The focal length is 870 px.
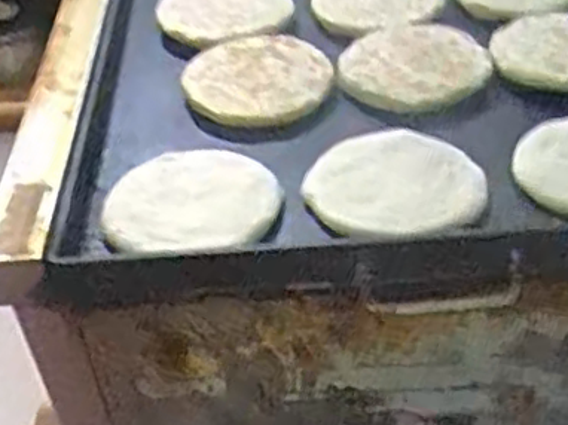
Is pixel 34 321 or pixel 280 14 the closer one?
pixel 34 321

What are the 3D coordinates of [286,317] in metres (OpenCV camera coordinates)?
(0.002, 0.073, 0.595)

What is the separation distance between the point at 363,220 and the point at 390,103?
0.15m

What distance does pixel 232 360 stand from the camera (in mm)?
623

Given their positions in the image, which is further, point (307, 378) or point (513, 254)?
point (307, 378)

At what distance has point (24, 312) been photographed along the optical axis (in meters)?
0.61

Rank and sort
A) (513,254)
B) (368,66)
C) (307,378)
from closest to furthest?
(513,254) → (307,378) → (368,66)

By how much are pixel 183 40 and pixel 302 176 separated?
0.23m

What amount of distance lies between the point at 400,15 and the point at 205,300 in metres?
0.39

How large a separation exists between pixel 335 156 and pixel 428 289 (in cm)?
15.9

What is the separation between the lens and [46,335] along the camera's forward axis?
2.037ft

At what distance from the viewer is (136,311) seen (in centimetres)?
60.0

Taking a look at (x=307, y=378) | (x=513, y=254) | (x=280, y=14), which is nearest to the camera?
(x=513, y=254)

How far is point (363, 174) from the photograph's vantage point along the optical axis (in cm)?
66.3

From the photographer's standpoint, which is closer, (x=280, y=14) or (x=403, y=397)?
(x=403, y=397)

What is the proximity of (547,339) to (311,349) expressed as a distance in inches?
7.02

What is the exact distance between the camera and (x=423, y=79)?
73.4 cm

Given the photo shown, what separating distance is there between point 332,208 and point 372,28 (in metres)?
0.26

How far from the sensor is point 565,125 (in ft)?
2.27

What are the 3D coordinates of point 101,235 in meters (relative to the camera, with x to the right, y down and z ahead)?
(-0.127, 0.017, 0.620)

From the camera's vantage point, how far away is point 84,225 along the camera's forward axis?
63.0 cm

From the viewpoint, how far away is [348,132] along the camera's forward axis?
716 millimetres

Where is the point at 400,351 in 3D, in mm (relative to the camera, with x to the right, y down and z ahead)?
(86, 102, 628)
